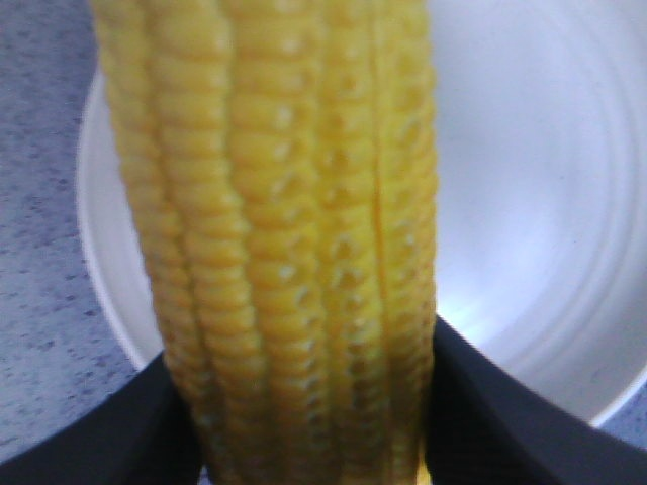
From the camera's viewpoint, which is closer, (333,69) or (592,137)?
(333,69)

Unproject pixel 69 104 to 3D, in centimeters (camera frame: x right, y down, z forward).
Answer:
(-9.2, -4.4, 19.2)

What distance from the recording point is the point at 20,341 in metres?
0.205

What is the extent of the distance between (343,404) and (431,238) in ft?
0.101

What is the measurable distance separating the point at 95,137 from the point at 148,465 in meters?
0.130

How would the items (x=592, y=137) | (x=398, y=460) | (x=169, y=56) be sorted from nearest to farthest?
(x=169, y=56)
(x=398, y=460)
(x=592, y=137)

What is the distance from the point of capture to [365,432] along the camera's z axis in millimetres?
84

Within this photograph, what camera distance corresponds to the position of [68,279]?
199 millimetres

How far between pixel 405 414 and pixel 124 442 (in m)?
0.047

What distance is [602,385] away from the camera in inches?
6.08

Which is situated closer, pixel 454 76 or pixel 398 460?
pixel 398 460

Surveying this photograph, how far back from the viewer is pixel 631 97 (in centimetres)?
15.4

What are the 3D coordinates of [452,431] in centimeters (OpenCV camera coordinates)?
(2.4, 3.6, 8.4)

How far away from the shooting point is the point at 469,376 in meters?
0.082

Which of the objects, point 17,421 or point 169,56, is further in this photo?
point 17,421

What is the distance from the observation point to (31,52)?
0.635 ft

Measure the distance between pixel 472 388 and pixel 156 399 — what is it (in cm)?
5.0

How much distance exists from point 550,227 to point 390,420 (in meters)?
0.108

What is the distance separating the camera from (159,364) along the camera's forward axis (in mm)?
91

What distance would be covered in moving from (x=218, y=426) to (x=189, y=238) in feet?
0.111

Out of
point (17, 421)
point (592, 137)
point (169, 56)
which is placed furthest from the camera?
point (17, 421)

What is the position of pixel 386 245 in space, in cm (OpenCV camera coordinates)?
(1.1, 0.4, 7.6)

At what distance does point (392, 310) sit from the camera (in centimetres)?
8.0
